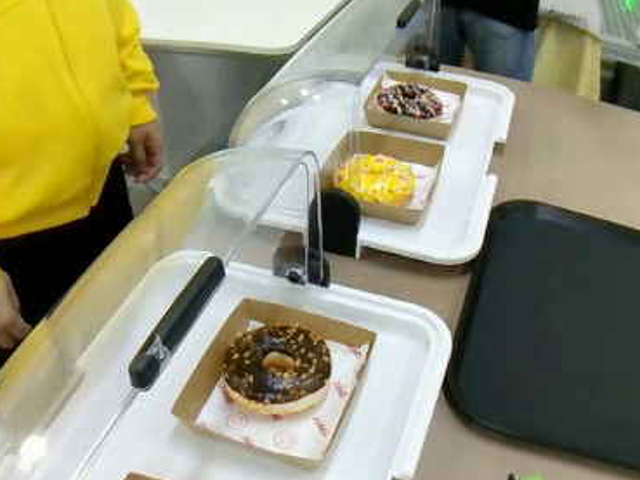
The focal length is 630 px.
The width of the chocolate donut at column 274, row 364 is 89mm.
